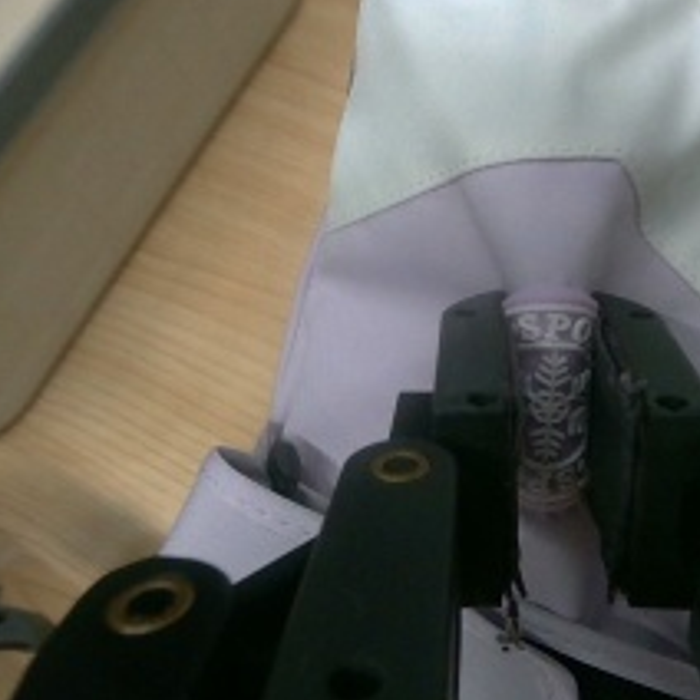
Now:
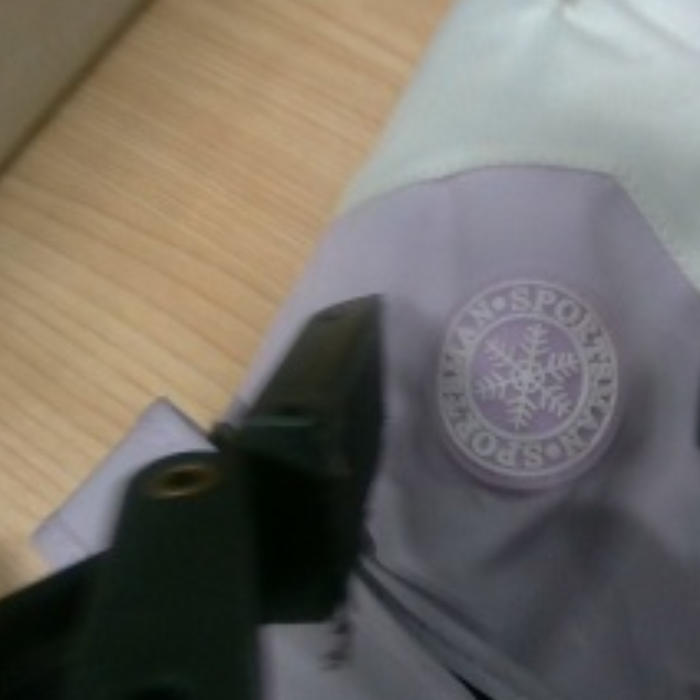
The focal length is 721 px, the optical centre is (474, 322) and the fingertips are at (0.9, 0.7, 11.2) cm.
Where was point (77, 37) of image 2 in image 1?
[184, 139]
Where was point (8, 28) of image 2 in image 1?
[140, 141]
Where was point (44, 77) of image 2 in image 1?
[163, 173]
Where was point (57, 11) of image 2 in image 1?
[172, 122]
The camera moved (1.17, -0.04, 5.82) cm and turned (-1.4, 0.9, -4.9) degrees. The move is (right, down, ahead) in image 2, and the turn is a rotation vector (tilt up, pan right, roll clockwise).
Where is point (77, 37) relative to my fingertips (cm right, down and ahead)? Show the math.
In image 1: (184, 139)
Lens distortion: small
Without the rotation = (184, 139) rotated by (1.4, -0.9, 4.9) degrees = (186, 94)
Parallax in x = 186 - 77 = 109 px
Pixels from centre = 186 - 474 = -288 px
Depth = (focal length * move right - pixels from centre * move ahead) / parallax = (721 * 1.17 - (-288) * 5.82) / 109 = (843.57 - (-1676.16)) / 109 = 2519.73 / 109 = 23.1 cm
Right of the camera = (x - centre x) * depth / focal length = (77 - 474) * 23.1 / 721 = -12.7 cm
Down from the camera = (y - centre y) * depth / focal length = (37 - 322) * 23.1 / 721 = -9.1 cm
From the fingertips = (right, down, depth) - fingertips = (-12.7, -9.1, 23.1) - (0.9, 0.7, 11.2) = (-13.6, -9.8, 11.9) cm
Would the fingertips close on that exact spot? no
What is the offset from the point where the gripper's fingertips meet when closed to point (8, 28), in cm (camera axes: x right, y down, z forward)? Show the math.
In image 1: (140, 141)
Lens distortion: small
Without the rotation = (140, 141) rotated by (1.4, -0.9, 4.9) degrees = (141, 92)
Parallax in x = 141 - 8 = 133 px
Pixels from centre = 141 - 474 = -333 px
Depth = (focal length * move right - pixels from centre * move ahead) / parallax = (721 * 1.17 - (-333) * 5.82) / 133 = (843.57 - (-1938.06)) / 133 = 2781.63 / 133 = 20.9 cm
Right of the camera: about -13.7 cm
Down from the camera: about -8.7 cm
From the fingertips = (right, down, depth) - fingertips = (-13.7, -8.7, 20.9) - (0.9, 0.7, 11.2) = (-14.6, -9.4, 9.7) cm
Would the fingertips close on that exact spot? no
